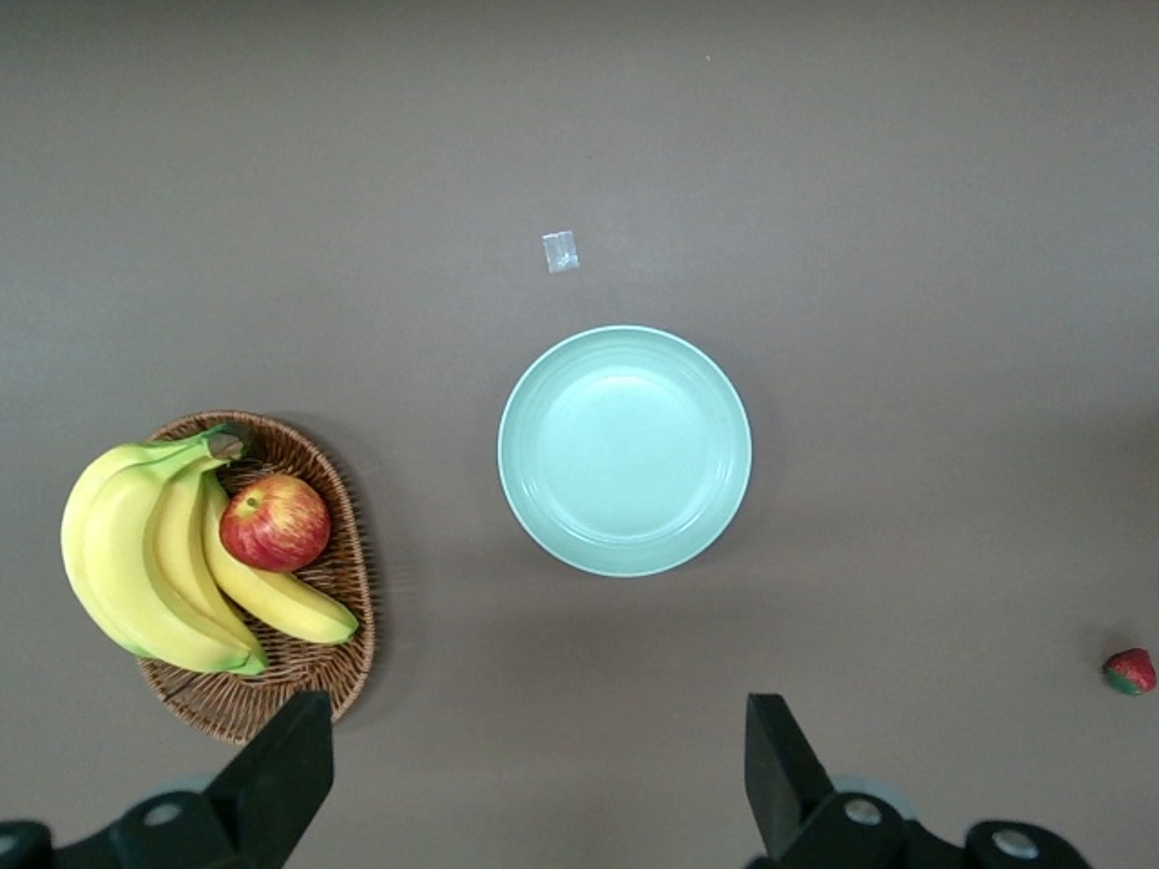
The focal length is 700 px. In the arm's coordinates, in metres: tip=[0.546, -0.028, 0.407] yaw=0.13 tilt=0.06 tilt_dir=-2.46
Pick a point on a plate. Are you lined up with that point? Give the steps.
Plate: pixel (625, 442)
Spot straight below the gripper: (599, 458)
Gap right in the image ≈ 0.021 m
Gap up in the image ≈ 0.012 m
Image right, in the arm's axes = (cos(yaw), sin(yaw)) = (cos(0.13), sin(0.13)) = (0.992, 0.130)
Image up, in the arm's axes = (-sin(yaw), cos(yaw)) = (-0.130, 0.992)
Move = gap right × image right + gap up × image up = 0.021 × (0.992, 0.130) + 0.012 × (-0.130, 0.992) = (0.019, 0.015) m
Target = tip + move = (0.546, -0.028) + (0.019, 0.015) = (0.565, -0.013) m
Length of the move = √(0.019² + 0.015²) = 0.024 m
Lined up (within 0.02 m)? 0.024 ≥ 0.02, so no
